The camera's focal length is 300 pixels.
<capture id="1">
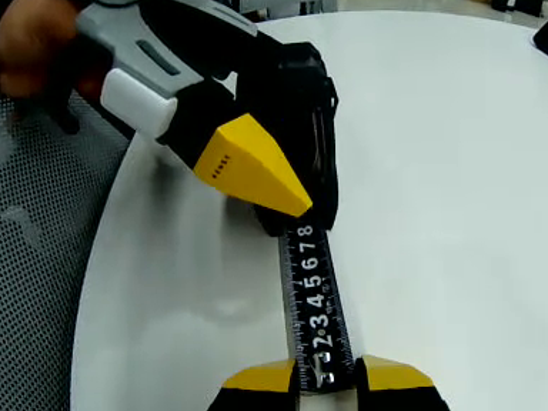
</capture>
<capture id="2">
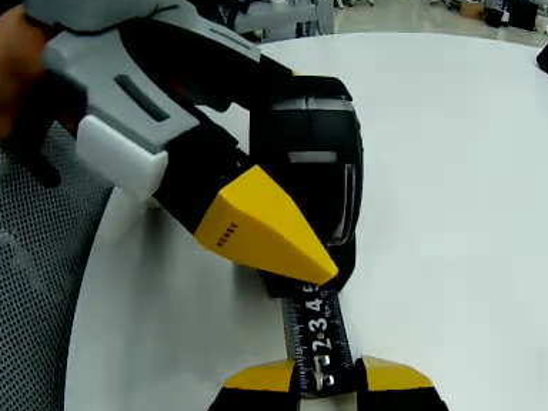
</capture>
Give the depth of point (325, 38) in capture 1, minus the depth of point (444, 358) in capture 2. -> 23.2 cm.
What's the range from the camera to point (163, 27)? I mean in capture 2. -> 12.6 cm.
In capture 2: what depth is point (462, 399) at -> 9.3 cm.
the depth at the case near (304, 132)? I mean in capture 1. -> 12.8 cm.
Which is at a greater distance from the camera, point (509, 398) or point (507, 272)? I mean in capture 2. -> Point (507, 272).
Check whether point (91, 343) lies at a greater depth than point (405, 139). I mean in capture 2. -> No.
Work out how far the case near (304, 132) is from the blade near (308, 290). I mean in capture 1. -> 7.0 cm.
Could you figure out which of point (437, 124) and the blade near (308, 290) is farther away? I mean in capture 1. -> Point (437, 124).
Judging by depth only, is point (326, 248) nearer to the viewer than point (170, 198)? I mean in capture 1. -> Yes.
